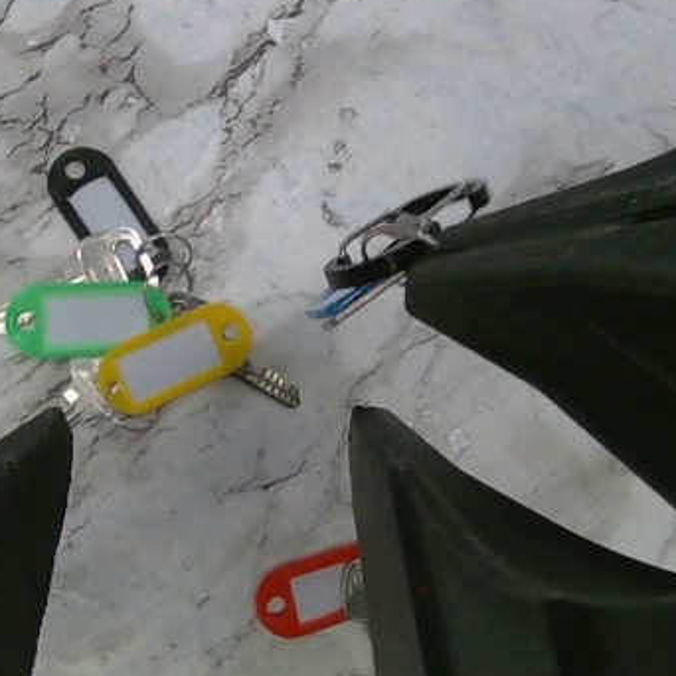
### If image x increased to the left instead, would the x of the yellow tag near x=198, y=346 minus the x of the green tag near x=54, y=319 be positive or negative? Return JSON.
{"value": "negative"}

### If sunlight bounced off a mirror at the green tag near x=54, y=319 and landed on the yellow tag near x=198, y=346, which way in the frame would the reflected light travel, left or right? Return JSON.
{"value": "right"}

